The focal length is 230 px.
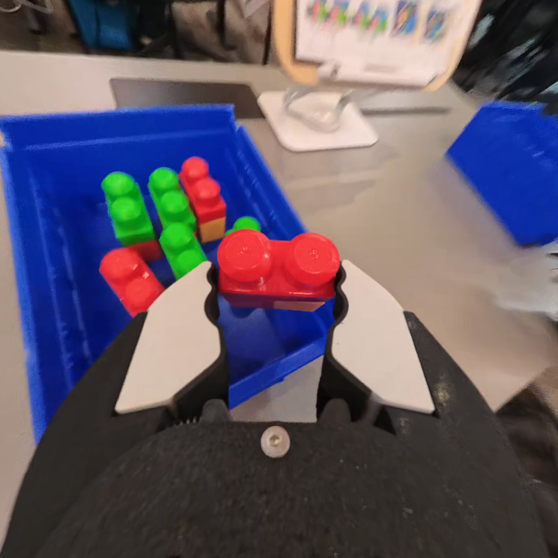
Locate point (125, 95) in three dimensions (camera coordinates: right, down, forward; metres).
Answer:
(-0.255, -0.304, 0.388)

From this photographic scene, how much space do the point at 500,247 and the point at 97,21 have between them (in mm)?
2226

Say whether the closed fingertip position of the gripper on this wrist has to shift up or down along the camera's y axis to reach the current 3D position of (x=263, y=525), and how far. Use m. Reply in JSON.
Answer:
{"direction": "down", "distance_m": 0.050}

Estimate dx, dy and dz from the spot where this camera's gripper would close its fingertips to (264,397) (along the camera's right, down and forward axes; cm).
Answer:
(-1.4, 13.4, 10.4)

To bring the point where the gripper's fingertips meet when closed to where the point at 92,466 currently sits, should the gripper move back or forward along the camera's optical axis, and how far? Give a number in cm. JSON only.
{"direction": "back", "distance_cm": 9.4}

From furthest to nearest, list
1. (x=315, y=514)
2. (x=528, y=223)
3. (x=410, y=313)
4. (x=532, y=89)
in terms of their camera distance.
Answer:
(x=532, y=89), (x=528, y=223), (x=410, y=313), (x=315, y=514)

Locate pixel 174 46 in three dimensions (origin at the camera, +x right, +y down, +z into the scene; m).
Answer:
(-0.678, -1.505, 1.518)

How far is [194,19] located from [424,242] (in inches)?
110.50

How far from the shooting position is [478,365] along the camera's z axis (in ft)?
1.066

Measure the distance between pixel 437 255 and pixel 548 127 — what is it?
459 millimetres

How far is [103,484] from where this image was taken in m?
0.043

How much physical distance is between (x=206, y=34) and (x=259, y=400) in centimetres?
275.9

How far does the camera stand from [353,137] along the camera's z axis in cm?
48.5

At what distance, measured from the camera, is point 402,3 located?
30.8 cm

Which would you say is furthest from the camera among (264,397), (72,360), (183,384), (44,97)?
(44,97)

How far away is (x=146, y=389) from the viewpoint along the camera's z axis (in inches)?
2.47

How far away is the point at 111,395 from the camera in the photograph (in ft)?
0.201

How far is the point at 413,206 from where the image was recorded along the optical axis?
439 millimetres

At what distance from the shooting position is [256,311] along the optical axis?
28.2 cm

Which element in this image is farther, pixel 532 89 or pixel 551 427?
pixel 532 89

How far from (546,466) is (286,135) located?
67.0 centimetres

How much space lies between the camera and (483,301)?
37.8cm

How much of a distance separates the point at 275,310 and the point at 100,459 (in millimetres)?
240

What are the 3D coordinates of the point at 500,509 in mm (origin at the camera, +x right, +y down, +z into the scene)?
(41, 43, 43)

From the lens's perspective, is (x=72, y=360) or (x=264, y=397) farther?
(x=264, y=397)

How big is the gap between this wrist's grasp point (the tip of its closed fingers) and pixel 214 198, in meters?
0.147

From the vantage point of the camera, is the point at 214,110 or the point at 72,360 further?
the point at 214,110
